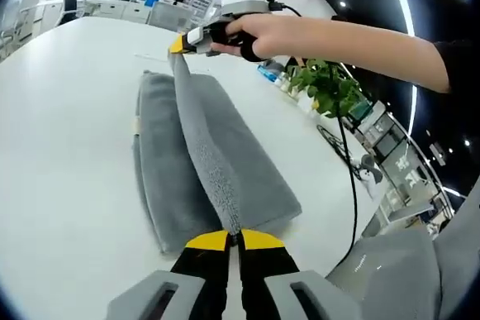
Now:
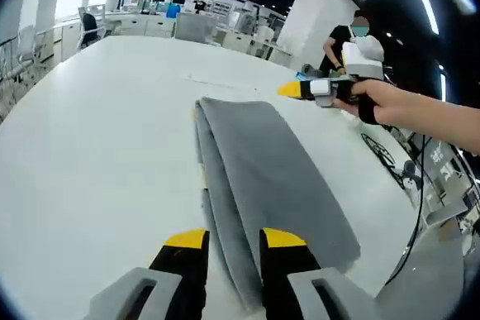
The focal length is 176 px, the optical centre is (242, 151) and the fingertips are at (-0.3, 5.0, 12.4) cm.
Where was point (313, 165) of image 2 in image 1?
[254, 139]
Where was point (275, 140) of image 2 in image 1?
[215, 111]
